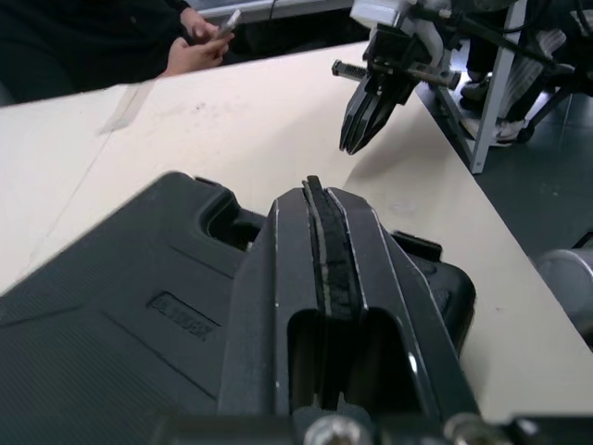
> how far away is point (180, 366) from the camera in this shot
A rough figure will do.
The estimated depth of point (180, 366) from the camera is 6 inches.
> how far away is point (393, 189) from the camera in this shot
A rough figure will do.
The estimated depth of point (393, 189) from the camera is 13 inches.
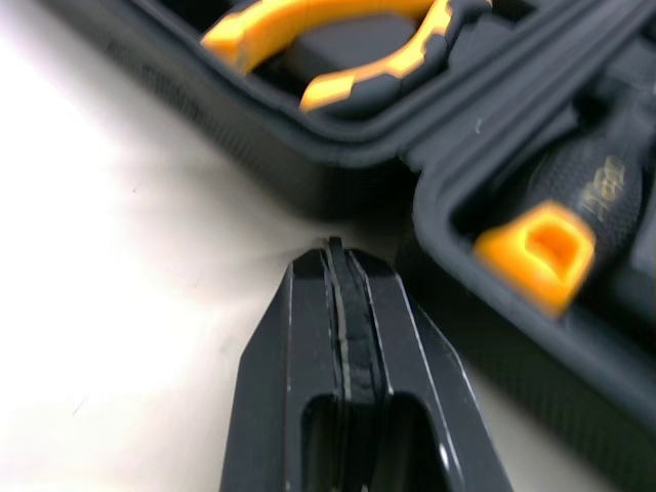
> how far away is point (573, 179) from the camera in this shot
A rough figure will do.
The estimated depth of point (573, 179) from the camera is 4 inches.
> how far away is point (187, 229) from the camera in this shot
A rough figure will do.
The estimated depth of point (187, 229) from the camera is 4 inches.
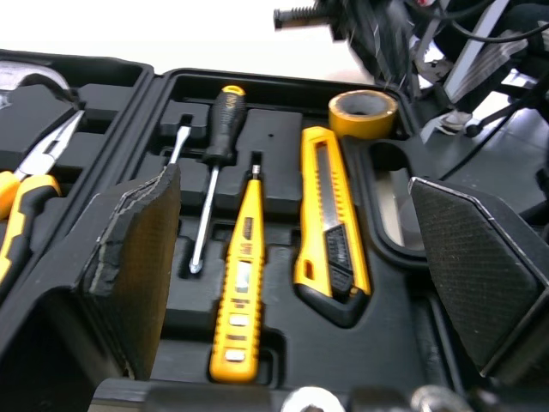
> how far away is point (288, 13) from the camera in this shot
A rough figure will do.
The estimated depth of point (288, 13) from the camera is 11 inches.
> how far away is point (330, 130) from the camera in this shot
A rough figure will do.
The estimated depth of point (330, 130) from the camera is 10 inches.
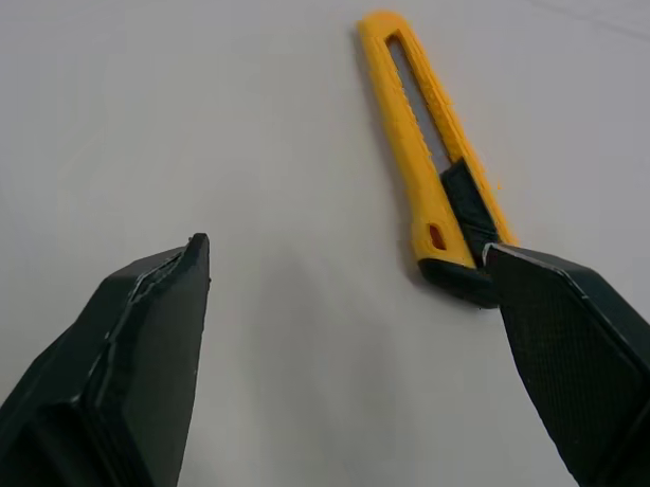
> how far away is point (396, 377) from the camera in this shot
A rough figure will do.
The estimated depth of point (396, 377) from the camera is 5 inches.
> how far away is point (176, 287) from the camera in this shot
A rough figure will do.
The estimated depth of point (176, 287) from the camera is 3 inches.
